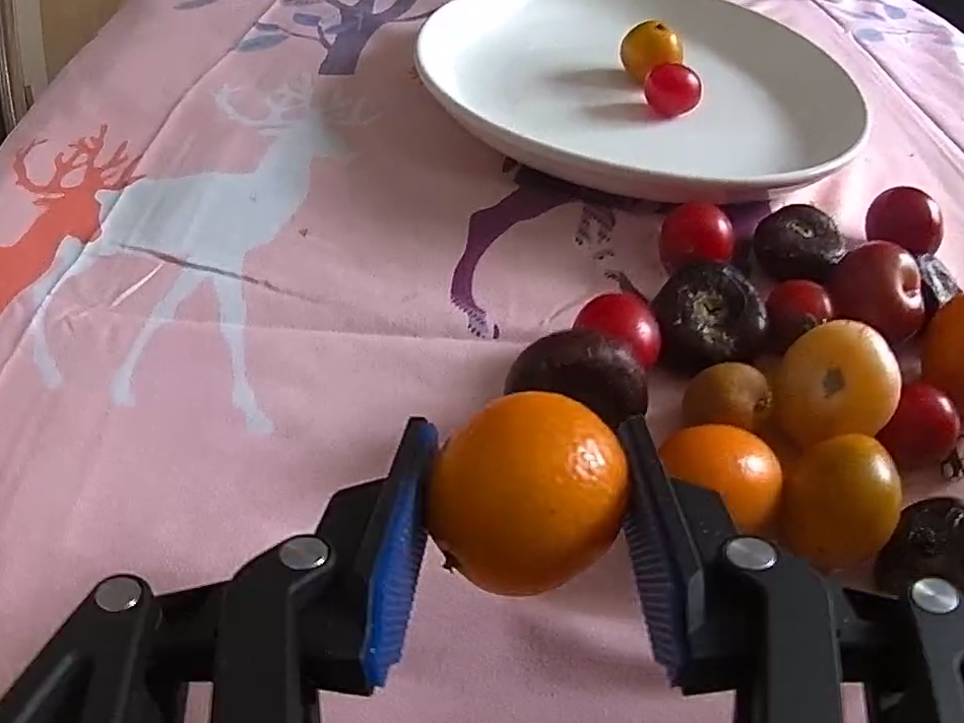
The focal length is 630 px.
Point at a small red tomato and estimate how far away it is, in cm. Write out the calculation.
Pixel: (621, 317)
Opposite edges: (589, 302), (660, 343)
Size in pixels = √((660 - 589)² + (343 - 302)²) = 82 px
Physical size ≈ 2.7 cm
Distance = focal length · physical size / size in pixels = 630 · 2.7 / 82 = 20.7 cm
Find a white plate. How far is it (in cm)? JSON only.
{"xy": [524, 65], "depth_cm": 36.1}
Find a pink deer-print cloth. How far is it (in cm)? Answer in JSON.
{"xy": [237, 253], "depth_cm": 24.0}
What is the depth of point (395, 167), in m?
0.29
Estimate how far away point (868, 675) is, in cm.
5.8
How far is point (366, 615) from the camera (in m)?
0.07
